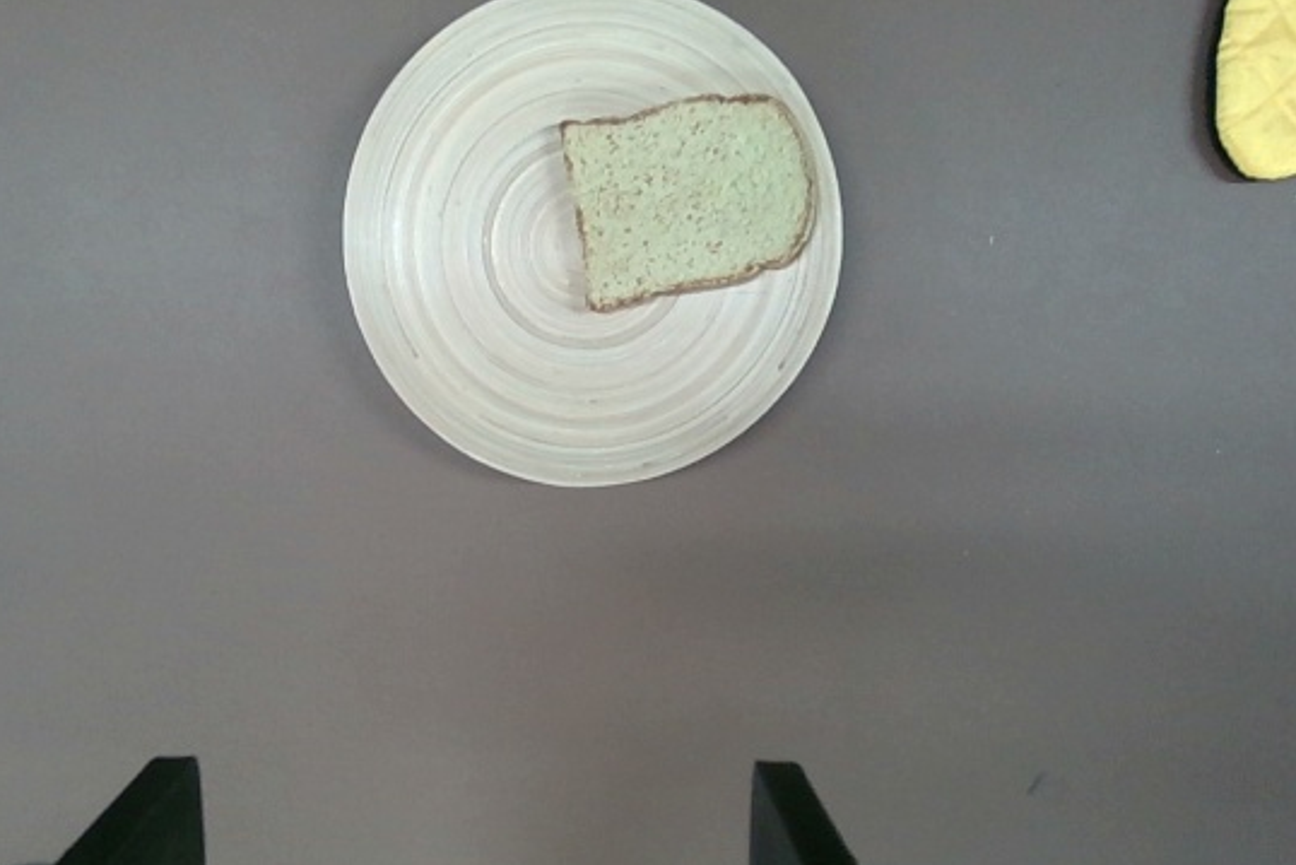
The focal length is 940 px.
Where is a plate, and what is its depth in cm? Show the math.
Pixel: (557, 391)
Edges: (345, 232), (841, 232)
Size in the image = 841 − 345 = 496 px
Real size ≈ 29.8 cm
Depth = focal length × real size / size in the image = 940 × 29.8 / 496 = 56.5 cm
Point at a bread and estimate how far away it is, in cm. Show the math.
Pixel: (697, 189)
Edges: (576, 218), (812, 172)
Size in the image = √((812 − 576)² + (218 − 172)²) = 240 px
Real size ≈ 14.2 cm
Depth = focal length × real size / size in the image = 940 × 14.2 / 240 = 55.6 cm
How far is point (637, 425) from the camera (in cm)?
59.1
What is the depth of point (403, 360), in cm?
58.3
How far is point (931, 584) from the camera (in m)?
0.630
